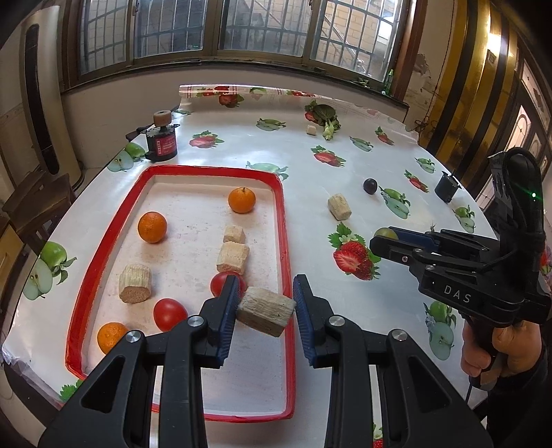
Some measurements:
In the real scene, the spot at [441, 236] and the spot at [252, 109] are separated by 23.4 inches, point to point.
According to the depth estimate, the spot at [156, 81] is 41.4 inches from the camera.
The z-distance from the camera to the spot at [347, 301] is 8.4 inches.
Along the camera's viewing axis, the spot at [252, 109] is 22.5 inches out.
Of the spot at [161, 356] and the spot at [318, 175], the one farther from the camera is the spot at [318, 175].
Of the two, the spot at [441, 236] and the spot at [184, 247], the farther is the spot at [184, 247].
